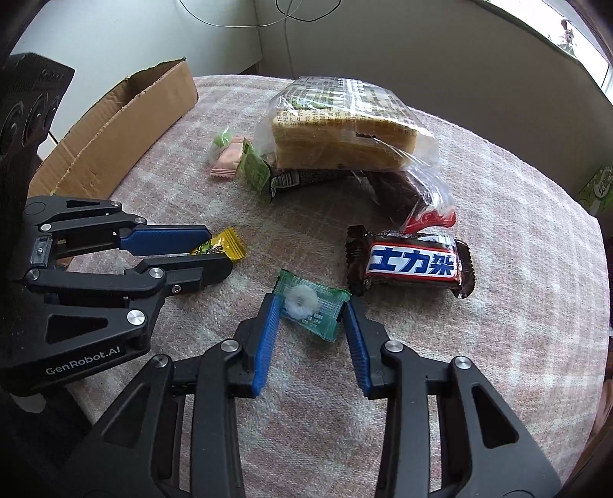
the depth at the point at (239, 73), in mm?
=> Approximately 542 mm.
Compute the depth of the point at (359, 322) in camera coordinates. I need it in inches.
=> About 4 in.
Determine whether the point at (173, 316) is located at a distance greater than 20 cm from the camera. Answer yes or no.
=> no
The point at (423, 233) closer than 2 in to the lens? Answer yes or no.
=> no
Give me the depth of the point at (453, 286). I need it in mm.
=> I'd estimate 110 mm.
